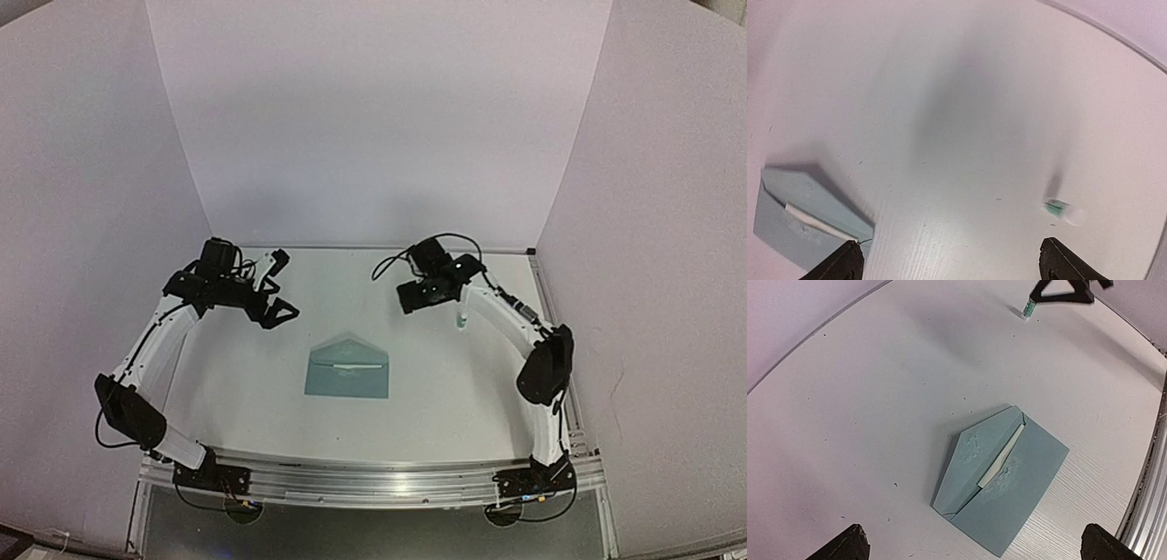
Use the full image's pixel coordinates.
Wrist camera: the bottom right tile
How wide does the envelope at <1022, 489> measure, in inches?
6.5 inches
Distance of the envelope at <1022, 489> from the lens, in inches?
15.1 inches
